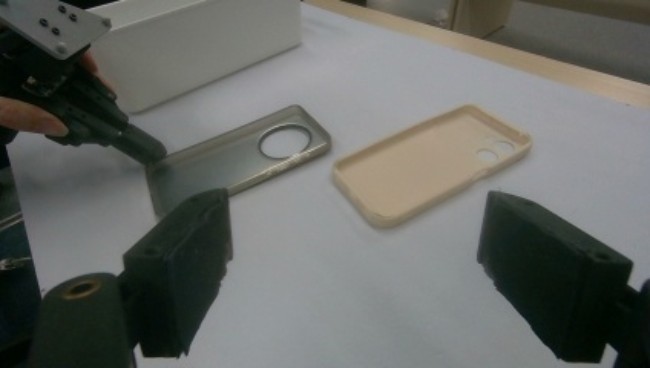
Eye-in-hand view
| estimated depth of point x=26, y=101 | 24 cm |
| point x=223, y=114 distance from viewpoint | 38 cm |
| point x=420, y=100 range from camera | 36 cm |
